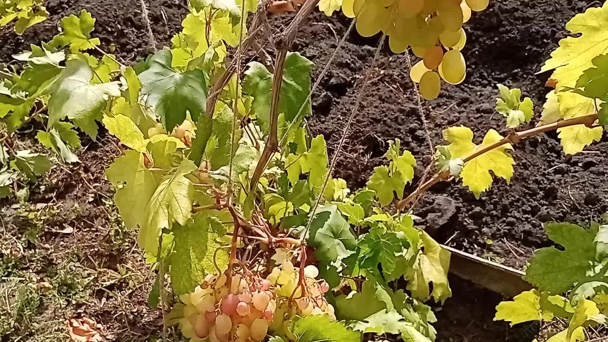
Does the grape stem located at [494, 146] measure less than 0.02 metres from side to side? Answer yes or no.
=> yes
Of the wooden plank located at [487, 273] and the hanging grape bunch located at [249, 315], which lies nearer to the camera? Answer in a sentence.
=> Between the wooden plank located at [487, 273] and the hanging grape bunch located at [249, 315], the one more in the foreground is the hanging grape bunch.
